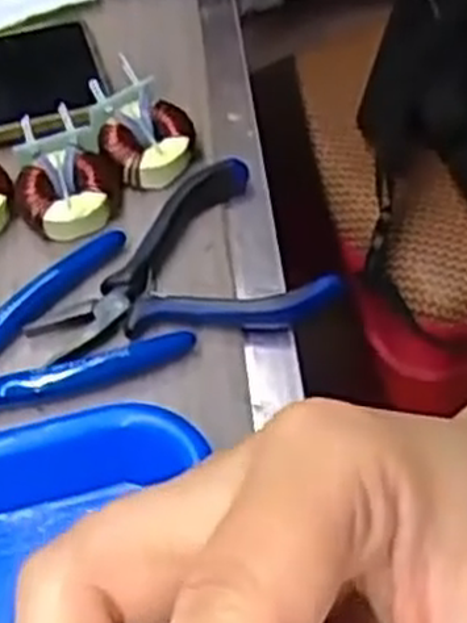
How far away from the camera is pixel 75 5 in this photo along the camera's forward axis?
0.51m

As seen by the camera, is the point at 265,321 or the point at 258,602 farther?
the point at 265,321

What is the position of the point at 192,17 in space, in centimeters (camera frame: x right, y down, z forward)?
(-2.1, -15.4, 51.2)

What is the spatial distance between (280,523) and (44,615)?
0.128ft

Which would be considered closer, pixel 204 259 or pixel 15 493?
pixel 15 493

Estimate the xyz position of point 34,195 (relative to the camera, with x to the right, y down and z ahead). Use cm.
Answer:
(-8.4, -4.9, 41.5)

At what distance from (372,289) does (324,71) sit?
0.22m

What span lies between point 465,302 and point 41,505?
0.40 metres

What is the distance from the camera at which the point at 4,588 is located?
0.33 metres

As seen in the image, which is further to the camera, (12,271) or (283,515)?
(12,271)

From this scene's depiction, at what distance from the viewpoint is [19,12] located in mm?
510

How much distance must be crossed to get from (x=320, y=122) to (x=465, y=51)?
0.14 m

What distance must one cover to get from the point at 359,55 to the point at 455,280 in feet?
0.72

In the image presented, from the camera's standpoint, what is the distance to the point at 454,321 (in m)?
0.67

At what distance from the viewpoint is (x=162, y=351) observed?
37.4 centimetres

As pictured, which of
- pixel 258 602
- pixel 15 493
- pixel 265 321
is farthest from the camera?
pixel 265 321

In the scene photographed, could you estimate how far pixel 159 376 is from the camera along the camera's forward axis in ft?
1.24

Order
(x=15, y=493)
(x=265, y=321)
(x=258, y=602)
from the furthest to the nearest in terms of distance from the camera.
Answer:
1. (x=265, y=321)
2. (x=15, y=493)
3. (x=258, y=602)

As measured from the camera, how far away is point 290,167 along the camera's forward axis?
72.3 centimetres

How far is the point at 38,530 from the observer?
33.7cm

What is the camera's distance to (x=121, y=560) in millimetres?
158

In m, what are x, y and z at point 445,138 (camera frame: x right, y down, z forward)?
(0.131, -0.107, 0.619)

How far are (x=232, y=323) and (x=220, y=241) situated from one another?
0.05 m
